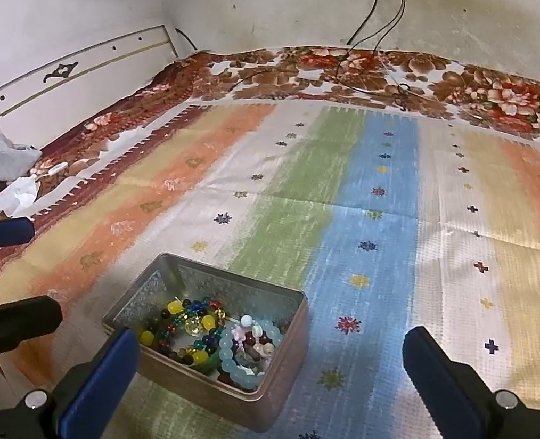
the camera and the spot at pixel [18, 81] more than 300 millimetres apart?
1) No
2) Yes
2
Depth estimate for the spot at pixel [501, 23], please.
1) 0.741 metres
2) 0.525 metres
1
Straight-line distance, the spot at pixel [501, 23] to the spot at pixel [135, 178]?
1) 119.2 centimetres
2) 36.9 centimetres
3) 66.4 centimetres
1
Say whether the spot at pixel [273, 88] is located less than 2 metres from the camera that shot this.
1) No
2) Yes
2
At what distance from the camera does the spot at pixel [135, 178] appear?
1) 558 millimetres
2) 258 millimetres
1
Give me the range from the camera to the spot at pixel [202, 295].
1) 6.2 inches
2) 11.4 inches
2
